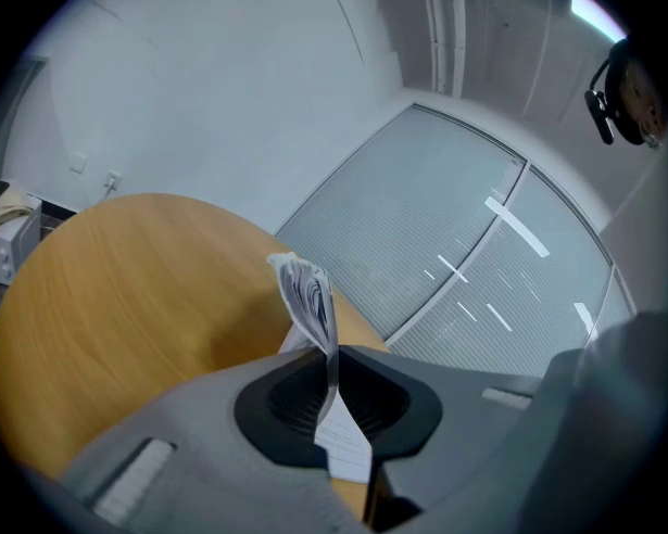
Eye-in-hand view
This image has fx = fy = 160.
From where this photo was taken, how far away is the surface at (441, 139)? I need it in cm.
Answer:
Relative to the camera, the surface at (441, 139) sits at a depth of 94.1 centimetres.
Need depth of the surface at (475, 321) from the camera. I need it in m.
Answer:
In this image, the depth of the surface at (475, 321) is roughly 0.688 metres.
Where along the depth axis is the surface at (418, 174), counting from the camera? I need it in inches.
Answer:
Seen from the camera, the surface at (418, 174) lies at a depth of 37.6 inches.
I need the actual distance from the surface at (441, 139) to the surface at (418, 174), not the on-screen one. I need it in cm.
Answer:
Measured in 3D, the distance from the surface at (441, 139) to the surface at (418, 174) is 43.7 centimetres.
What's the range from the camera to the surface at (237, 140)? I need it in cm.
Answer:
Along the camera's viewing axis, the surface at (237, 140) is 77.5 centimetres out.
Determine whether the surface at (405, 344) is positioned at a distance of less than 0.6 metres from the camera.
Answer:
no
